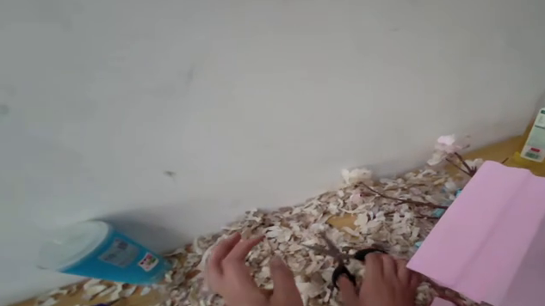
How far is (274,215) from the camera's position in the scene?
53.1 centimetres

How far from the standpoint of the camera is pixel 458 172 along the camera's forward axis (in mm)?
454

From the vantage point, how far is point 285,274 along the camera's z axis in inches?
9.96

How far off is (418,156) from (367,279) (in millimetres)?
339

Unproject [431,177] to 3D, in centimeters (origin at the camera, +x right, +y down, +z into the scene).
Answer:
(30.2, 5.6, 46.8)

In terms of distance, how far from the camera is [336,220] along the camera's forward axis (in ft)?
1.53

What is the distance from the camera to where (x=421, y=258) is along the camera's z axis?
0.27 m

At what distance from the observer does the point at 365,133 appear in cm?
48.4

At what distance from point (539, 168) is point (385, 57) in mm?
378

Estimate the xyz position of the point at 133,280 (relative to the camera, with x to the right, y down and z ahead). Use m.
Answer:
(-0.217, 0.274, 0.474)

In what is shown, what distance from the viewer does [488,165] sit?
337 millimetres

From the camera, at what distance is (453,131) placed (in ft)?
1.53

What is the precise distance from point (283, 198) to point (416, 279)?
0.995ft

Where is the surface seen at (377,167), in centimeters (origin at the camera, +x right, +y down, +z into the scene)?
(20.2, 3.3, 50.7)

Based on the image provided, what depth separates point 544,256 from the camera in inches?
8.96
